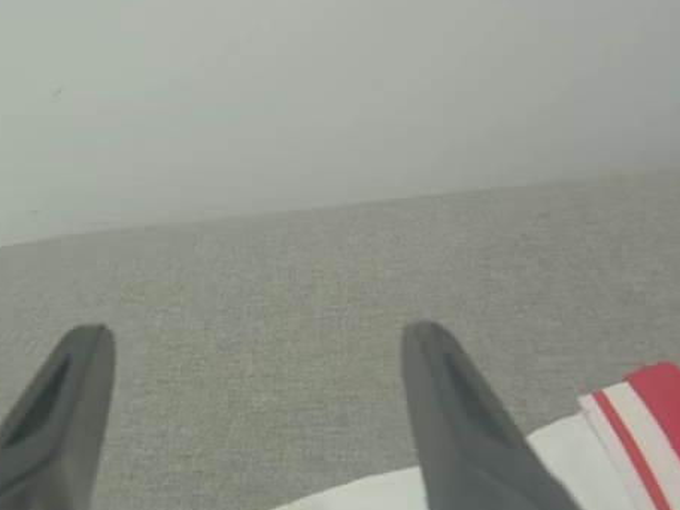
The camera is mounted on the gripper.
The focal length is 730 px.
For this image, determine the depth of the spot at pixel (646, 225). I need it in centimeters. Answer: Looks like 38.0 cm.
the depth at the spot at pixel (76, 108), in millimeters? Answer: Maybe 643 mm.
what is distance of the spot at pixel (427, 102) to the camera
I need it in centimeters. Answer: Close to 62.5 cm.
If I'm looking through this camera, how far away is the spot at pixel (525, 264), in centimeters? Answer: About 35.7 cm.
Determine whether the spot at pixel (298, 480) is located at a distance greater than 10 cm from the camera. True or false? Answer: true
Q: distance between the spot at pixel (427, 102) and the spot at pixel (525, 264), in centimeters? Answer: Straight line: 29.9 cm.
